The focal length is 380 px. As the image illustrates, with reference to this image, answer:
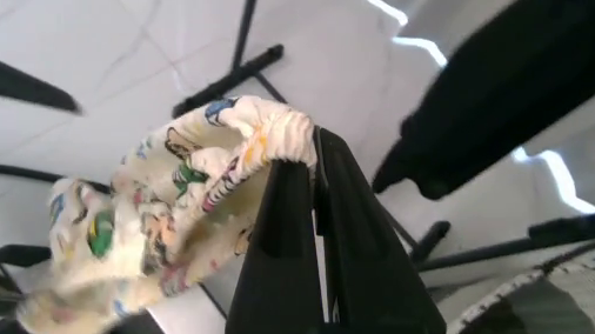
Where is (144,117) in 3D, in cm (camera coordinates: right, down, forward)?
(-40.6, -13.3, 98.4)

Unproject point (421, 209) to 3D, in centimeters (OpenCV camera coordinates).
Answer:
(35.9, 12.3, 112.4)

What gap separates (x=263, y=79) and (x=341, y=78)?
0.827 feet

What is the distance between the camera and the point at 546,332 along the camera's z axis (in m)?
0.880

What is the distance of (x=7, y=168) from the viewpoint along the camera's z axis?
83.4 cm

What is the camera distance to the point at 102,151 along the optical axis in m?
0.924

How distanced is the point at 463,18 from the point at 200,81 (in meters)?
0.802

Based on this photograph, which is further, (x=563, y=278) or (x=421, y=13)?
(x=421, y=13)

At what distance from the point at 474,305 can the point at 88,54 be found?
105.8cm

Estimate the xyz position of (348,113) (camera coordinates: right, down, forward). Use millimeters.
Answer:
(157, -165, 1169)

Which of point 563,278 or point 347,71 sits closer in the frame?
point 563,278

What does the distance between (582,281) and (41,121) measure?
121.3cm

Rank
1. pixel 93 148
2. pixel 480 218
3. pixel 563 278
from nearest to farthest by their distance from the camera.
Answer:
pixel 563 278 → pixel 93 148 → pixel 480 218

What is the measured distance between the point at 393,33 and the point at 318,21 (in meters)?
0.264

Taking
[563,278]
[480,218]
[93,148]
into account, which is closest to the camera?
[563,278]

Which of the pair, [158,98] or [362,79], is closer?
[158,98]

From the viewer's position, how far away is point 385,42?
4.210ft

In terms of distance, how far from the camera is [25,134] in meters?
0.870

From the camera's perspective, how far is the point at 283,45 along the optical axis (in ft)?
3.911

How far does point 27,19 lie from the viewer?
96.3 cm

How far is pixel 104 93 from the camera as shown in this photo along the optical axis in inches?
38.19

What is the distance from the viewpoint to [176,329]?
2.042 ft

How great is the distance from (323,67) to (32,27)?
83.3 centimetres
